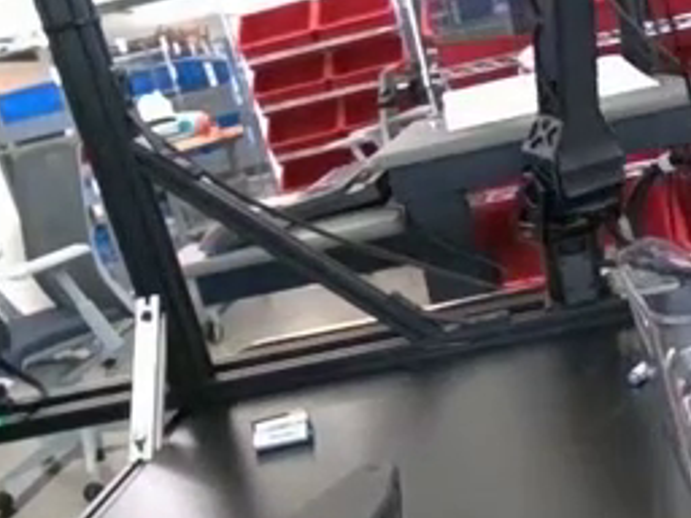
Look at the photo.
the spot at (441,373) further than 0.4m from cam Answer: yep
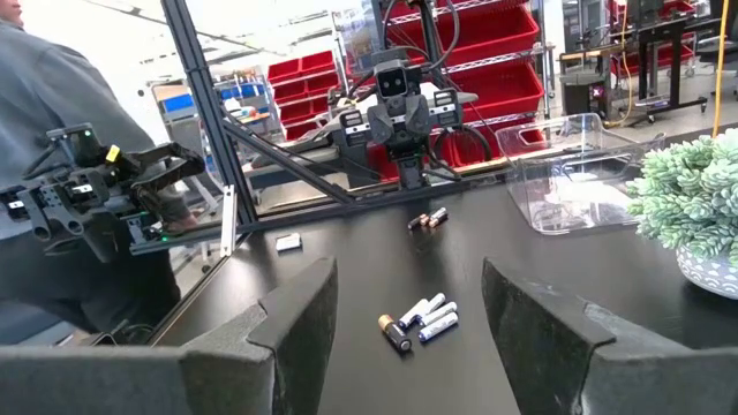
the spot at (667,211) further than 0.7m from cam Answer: nope
